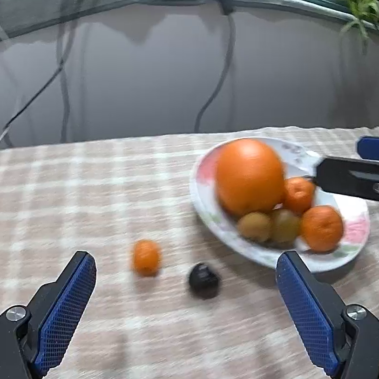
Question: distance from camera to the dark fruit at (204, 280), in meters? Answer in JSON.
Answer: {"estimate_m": 0.200}

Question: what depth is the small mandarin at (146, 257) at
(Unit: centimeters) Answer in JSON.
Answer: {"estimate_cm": 21.0}

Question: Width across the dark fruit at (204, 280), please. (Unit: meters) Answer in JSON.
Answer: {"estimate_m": 0.024}

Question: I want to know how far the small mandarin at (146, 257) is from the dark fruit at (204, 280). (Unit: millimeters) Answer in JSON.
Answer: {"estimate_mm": 47}

